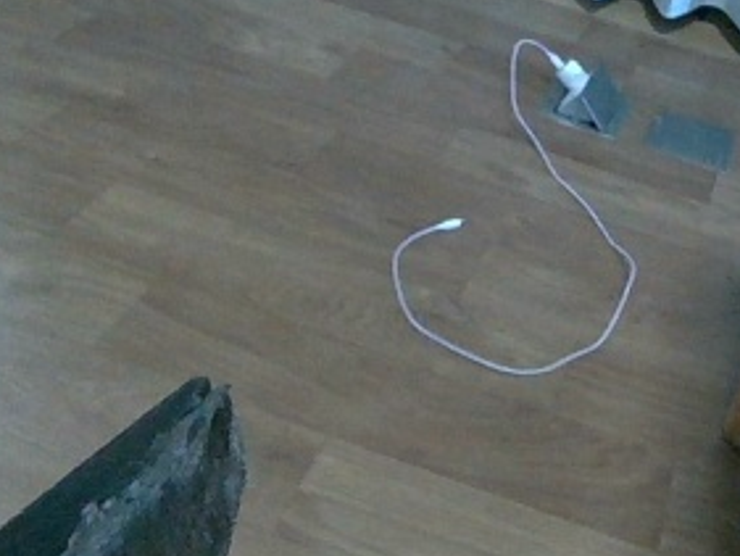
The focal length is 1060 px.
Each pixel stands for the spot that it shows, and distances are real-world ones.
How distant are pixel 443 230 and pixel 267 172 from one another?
0.224 metres

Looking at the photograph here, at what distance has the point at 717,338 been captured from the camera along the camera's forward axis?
1.125 metres

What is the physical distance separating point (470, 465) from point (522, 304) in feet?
0.794

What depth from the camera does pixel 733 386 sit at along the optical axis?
41.94 inches

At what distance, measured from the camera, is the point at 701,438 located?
1.003 m

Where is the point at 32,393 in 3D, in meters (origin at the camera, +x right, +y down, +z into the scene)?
(-0.288, 0.099, 0.986)

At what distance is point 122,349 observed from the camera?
1.037 m

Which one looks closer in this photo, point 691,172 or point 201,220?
point 201,220

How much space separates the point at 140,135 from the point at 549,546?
0.720m

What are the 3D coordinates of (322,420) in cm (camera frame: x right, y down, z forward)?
(-3.9, 12.8, 98.6)

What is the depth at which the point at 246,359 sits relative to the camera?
1.039 m

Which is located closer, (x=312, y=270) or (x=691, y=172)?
(x=312, y=270)

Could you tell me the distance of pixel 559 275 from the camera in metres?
1.183

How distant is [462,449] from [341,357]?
159 mm

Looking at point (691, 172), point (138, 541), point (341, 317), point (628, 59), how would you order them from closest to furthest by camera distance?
point (138, 541) < point (341, 317) < point (691, 172) < point (628, 59)

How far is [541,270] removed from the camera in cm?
118.9

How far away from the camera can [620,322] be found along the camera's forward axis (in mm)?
1130

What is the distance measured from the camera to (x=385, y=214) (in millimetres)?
1241

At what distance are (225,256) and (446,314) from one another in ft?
0.793

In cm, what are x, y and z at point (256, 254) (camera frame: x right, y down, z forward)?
(-11.7, -2.7, 116.1)

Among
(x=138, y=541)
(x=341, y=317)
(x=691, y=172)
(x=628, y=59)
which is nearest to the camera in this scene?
(x=138, y=541)

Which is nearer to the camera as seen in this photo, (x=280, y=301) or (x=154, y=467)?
(x=154, y=467)

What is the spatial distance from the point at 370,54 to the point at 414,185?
1.122ft
